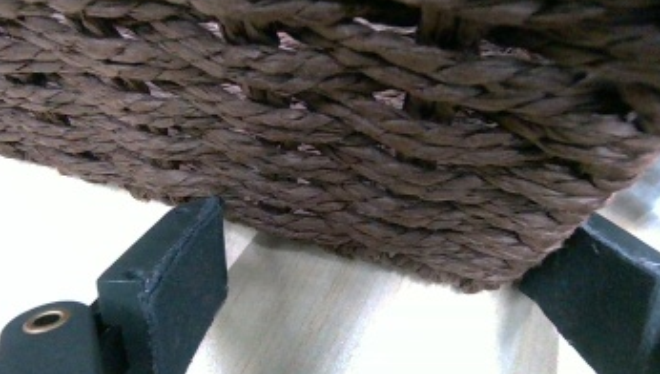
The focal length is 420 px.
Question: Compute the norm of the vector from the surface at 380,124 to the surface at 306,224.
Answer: It's about 4 cm.

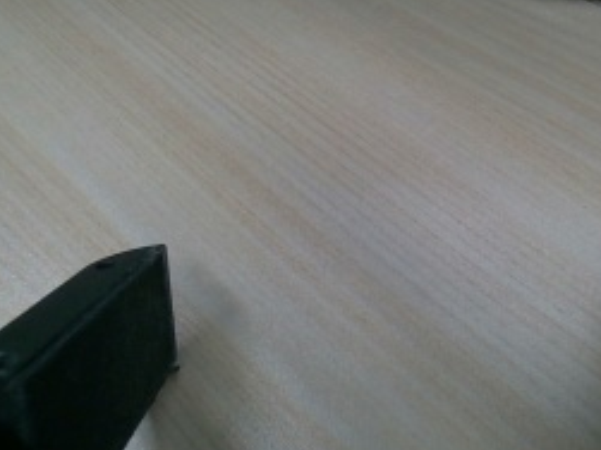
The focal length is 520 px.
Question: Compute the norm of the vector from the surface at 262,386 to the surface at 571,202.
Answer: It's about 7 cm.

